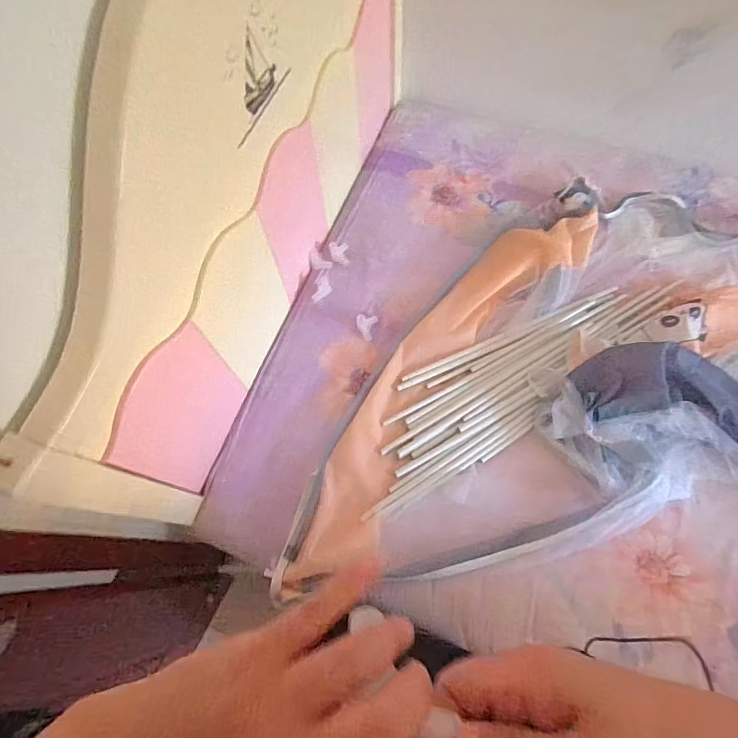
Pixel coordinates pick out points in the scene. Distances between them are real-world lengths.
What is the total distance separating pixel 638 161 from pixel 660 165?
2.39 inches

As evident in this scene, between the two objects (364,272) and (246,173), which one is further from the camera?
(364,272)

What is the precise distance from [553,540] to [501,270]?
0.63m

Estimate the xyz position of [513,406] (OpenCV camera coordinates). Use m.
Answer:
(0.316, 0.081, 0.968)

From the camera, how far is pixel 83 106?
48.6cm

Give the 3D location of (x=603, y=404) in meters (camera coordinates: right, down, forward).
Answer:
(0.478, 0.073, 0.901)

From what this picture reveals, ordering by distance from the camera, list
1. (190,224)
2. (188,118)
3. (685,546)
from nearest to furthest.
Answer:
(188,118) < (190,224) < (685,546)

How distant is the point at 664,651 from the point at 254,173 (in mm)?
1137

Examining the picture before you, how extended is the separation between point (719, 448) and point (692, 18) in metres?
1.04

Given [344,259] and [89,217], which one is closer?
[89,217]

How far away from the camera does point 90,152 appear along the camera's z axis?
49.8cm

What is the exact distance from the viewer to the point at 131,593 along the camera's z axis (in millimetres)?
739

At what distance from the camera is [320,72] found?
0.92 meters

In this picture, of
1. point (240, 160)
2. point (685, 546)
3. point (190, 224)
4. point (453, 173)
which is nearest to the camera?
point (190, 224)

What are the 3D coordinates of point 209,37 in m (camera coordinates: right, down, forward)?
(-0.212, -0.441, 0.589)

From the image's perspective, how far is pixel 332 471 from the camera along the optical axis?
0.92 m

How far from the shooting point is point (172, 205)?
61.2 centimetres

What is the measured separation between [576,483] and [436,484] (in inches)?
11.07

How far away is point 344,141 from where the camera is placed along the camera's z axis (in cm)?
114.2

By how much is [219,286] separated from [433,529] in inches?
24.41

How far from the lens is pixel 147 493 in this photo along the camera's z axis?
798 mm

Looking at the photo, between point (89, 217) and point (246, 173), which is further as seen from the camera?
point (246, 173)

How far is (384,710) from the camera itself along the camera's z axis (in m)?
0.17
